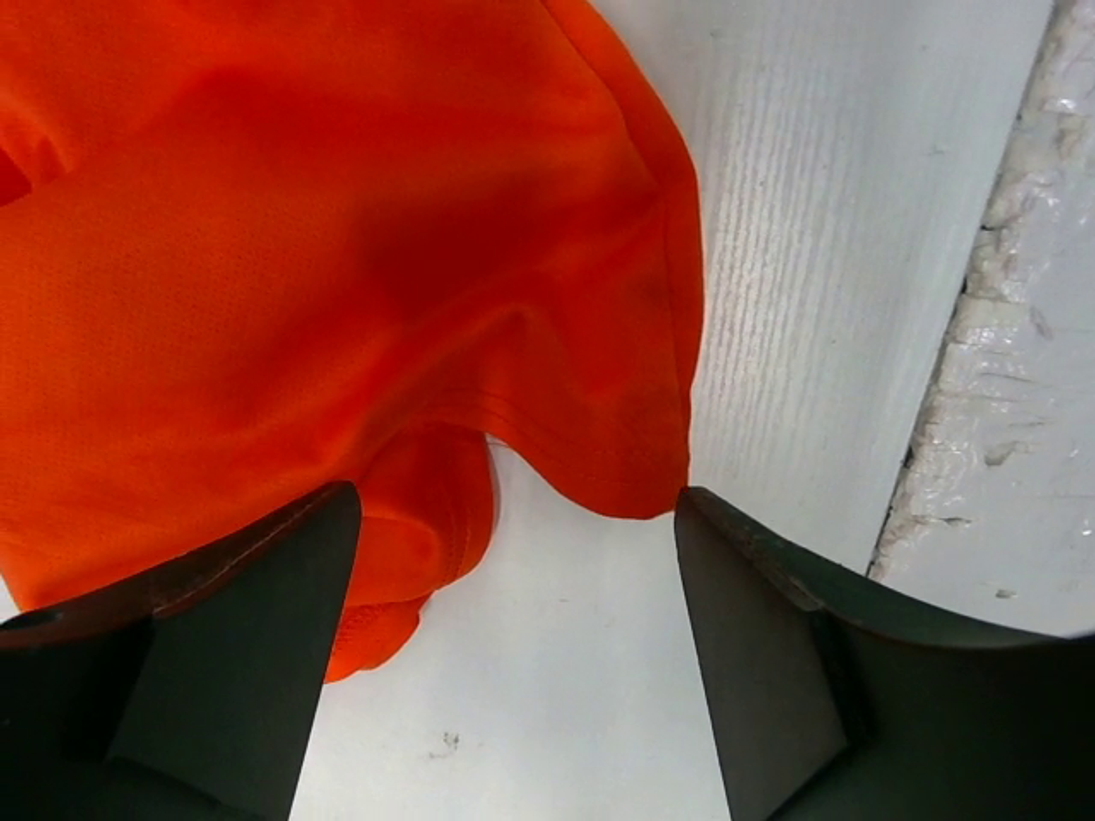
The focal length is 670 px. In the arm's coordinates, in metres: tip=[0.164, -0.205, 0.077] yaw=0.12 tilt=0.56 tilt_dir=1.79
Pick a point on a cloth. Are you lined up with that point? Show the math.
Cloth: at (320, 240)
Going straight down, the gripper lands at: (529, 439)
Gap right in the picture ≈ -0.046 m
Gap up in the picture ≈ 0.054 m
Picture right, in the arm's axes = (cos(yaw), sin(yaw)) = (cos(0.12), sin(0.12)) = (0.993, 0.120)
Picture up, in the arm's axes = (-sin(yaw), cos(yaw)) = (-0.120, 0.993)
Move = gap right × picture right + gap up × picture up = -0.046 × (0.993, 0.120) + 0.054 × (-0.120, 0.993) = (-0.052, 0.048) m
Target = tip + move = (0.164, -0.205) + (-0.052, 0.048) = (0.112, -0.157) m
Distance to move = √((-0.052)² + 0.048²) = 0.071 m
Lined up (within 0.02 m)? 0.071 ≥ 0.02, so no
